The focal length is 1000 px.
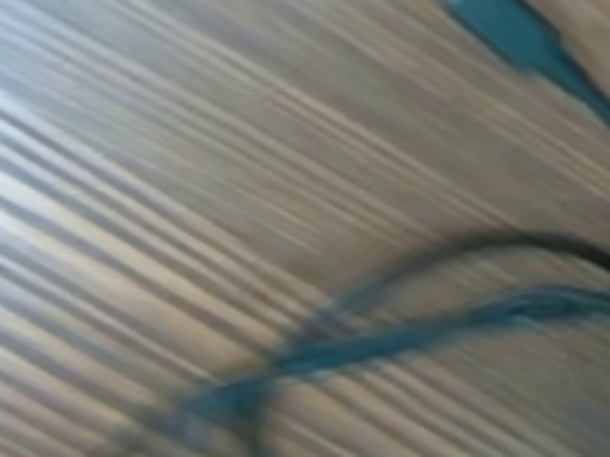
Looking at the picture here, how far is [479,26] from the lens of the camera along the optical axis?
211 mm

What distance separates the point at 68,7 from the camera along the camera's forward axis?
22.2cm

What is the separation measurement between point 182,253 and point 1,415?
0.205 feet

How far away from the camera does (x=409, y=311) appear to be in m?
0.237

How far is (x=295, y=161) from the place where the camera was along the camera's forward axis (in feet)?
0.746

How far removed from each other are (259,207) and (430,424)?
2.72 inches

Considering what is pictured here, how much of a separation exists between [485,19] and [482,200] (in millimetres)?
41

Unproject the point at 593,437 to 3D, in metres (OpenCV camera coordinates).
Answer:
(0.073, 0.053, 0.245)

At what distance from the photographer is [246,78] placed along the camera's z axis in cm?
22.2

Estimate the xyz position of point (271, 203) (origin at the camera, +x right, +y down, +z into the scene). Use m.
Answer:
(-0.006, -0.005, 0.232)

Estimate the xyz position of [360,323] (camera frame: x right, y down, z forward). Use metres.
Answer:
(0.014, 0.023, 0.240)

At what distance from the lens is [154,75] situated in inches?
8.84

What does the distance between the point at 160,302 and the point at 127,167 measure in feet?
0.107

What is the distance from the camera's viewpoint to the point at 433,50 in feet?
0.703

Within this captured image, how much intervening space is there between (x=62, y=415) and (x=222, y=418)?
3.7cm

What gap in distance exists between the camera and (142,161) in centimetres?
23.2

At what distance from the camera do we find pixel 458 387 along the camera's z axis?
0.800 ft

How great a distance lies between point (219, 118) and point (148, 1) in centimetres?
2.7
